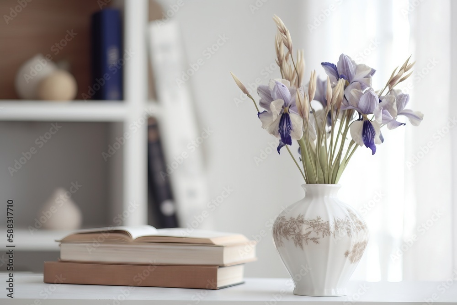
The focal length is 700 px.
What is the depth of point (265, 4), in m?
1.590
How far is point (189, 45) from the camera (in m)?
1.582
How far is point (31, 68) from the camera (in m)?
1.444
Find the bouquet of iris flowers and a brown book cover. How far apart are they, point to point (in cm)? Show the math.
Bouquet of iris flowers: at (329, 110), depth ≈ 88.4 cm
Brown book cover: at (143, 275), depth ≈ 90.1 cm
Difference across the image ≈ 31.9 cm
Depth difference = 90.1 − 88.4 = 1.7 cm
Total distance = √(difference across the image² + depth difference²) = √(31.9² + 1.7²) = 31.9 cm
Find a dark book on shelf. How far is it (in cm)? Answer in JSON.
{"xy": [159, 181], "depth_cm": 148.6}
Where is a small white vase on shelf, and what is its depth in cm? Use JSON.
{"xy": [320, 241], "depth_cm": 82.7}
